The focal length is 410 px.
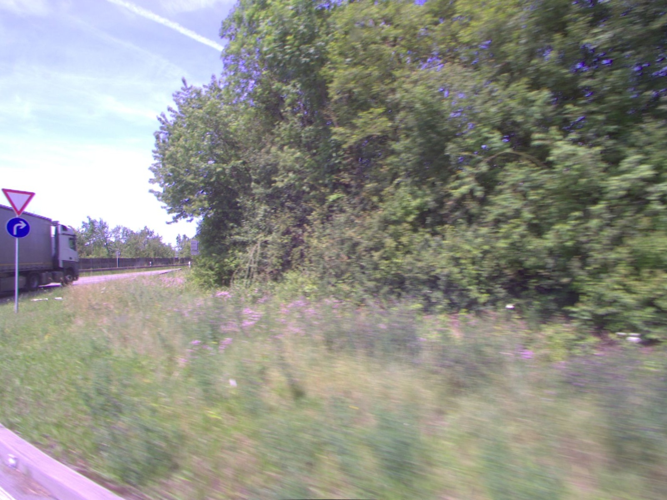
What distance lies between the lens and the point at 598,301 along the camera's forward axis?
22.3 ft

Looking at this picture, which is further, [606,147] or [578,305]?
[578,305]

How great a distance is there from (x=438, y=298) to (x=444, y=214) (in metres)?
1.94

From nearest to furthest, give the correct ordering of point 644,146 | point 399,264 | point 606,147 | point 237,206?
point 644,146 < point 606,147 < point 399,264 < point 237,206

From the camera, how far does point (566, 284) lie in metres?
7.15

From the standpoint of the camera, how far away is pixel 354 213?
1219 cm

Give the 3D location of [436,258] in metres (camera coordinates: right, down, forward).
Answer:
(2.39, 0.18, 9.55)

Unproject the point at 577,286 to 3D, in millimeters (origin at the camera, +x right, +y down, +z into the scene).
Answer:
(4175, 608, 7073)

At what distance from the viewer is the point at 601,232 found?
22.2 ft

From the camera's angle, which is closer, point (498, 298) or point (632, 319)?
point (632, 319)

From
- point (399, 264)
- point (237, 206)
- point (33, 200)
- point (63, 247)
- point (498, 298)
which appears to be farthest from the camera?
point (63, 247)

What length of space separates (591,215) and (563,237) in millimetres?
604

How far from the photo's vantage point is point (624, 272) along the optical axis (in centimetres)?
644

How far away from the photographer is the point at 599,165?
7.75m

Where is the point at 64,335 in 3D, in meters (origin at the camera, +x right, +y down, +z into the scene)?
(-4.92, 1.49, 7.38)

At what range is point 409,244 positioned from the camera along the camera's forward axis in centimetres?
964

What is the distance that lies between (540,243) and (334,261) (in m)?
6.01

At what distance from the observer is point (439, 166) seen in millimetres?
9758

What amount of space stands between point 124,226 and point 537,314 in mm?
66371

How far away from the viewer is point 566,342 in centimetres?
679

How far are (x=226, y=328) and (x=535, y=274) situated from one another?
6134 mm

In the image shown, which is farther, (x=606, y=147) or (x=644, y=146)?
(x=606, y=147)

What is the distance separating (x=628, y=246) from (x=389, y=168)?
5651mm
